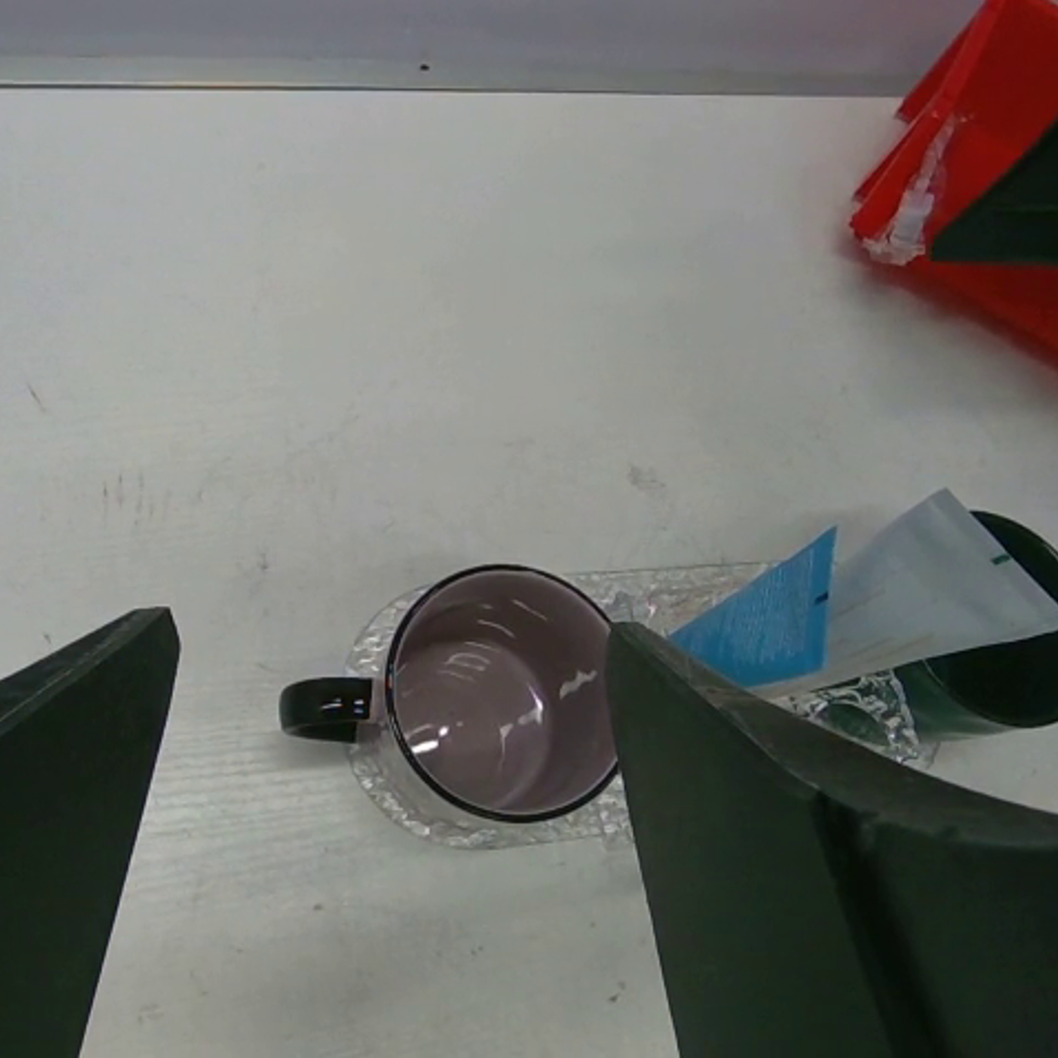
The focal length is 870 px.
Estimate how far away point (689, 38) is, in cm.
55.5
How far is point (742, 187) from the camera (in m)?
0.523
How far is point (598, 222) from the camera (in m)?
0.495
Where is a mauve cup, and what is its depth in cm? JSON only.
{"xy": [488, 709], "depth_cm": 37.2}
